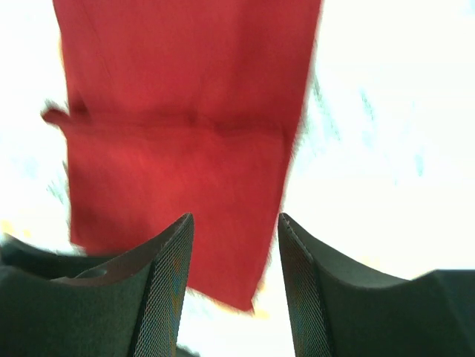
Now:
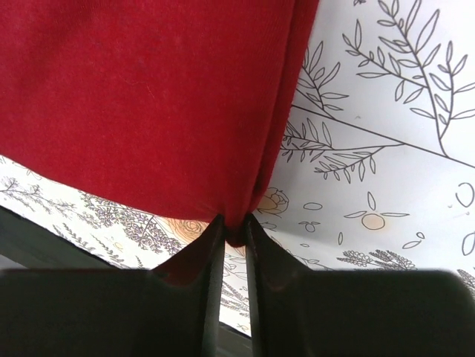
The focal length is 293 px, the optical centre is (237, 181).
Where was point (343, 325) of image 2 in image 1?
on the gripper
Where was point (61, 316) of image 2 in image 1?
on the gripper
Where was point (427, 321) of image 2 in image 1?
on the gripper
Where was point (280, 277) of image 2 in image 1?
on the gripper
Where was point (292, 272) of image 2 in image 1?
on the gripper
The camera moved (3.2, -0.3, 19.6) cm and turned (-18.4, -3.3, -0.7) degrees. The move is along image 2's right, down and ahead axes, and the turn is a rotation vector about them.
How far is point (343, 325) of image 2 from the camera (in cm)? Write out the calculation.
Same point in image 1: it moves with the camera, so can't triangulate
Estimated depth ≈ 3.0 cm
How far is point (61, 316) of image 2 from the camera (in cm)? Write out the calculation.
Same point in image 1: it moves with the camera, so can't triangulate
Estimated depth ≈ 3.1 cm
